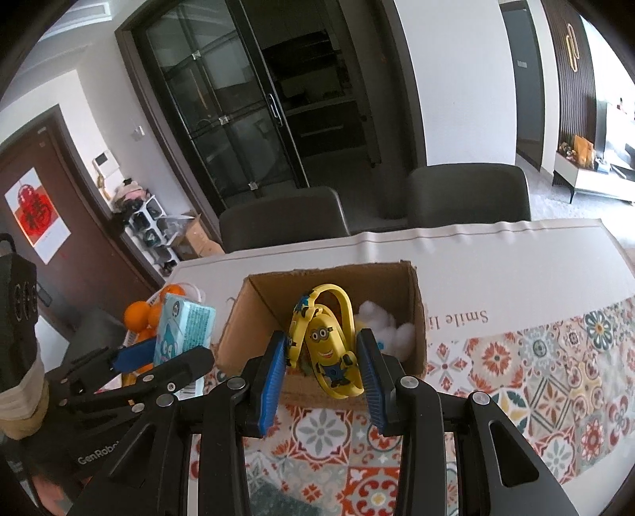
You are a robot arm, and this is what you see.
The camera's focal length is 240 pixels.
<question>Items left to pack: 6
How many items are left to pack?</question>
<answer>6 items</answer>
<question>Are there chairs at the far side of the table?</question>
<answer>Yes, there are dark chairs at the far side of the table.</answer>
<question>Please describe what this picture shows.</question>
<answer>A robot gripper is holding a yellow character toy over an open cardboard box on a dining table, with chairs and a home interior behind it.</answer>
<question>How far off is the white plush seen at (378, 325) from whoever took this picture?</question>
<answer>313 millimeters</answer>
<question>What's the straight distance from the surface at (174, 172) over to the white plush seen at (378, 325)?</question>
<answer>1699 millimeters</answer>
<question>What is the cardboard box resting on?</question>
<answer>The cardboard box is on the table with the patterned covering.</answer>
